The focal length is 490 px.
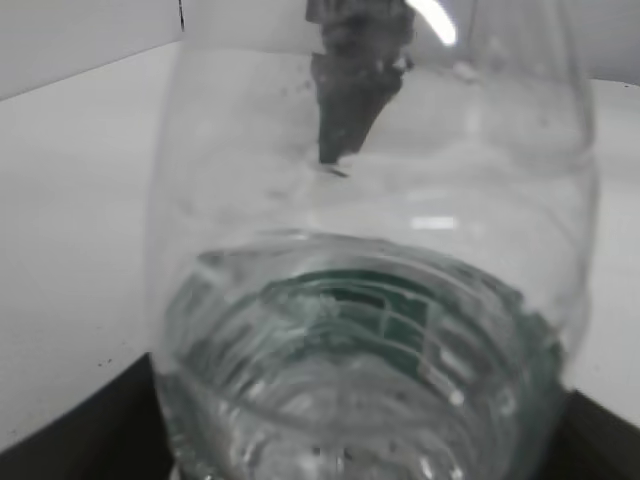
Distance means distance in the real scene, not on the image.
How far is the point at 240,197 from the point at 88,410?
22.4cm

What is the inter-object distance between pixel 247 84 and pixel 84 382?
0.31 metres

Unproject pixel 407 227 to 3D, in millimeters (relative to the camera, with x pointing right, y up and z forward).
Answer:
(50, -2, 283)

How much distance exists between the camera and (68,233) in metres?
0.26

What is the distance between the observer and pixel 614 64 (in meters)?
0.52

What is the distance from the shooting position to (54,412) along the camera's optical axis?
0.17 m

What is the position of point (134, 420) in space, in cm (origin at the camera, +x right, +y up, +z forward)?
(-3.1, -3.3, 8.4)

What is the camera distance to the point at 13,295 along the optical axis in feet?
0.72

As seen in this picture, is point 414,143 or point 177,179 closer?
point 177,179

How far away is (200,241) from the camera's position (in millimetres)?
261

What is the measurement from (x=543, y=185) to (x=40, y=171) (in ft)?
1.08

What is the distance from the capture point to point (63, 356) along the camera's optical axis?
192 millimetres

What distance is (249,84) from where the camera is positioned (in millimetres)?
432

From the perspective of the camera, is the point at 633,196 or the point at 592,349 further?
the point at 633,196

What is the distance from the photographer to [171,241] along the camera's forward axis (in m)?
0.26

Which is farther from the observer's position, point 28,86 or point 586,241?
point 28,86

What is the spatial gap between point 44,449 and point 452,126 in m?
0.38
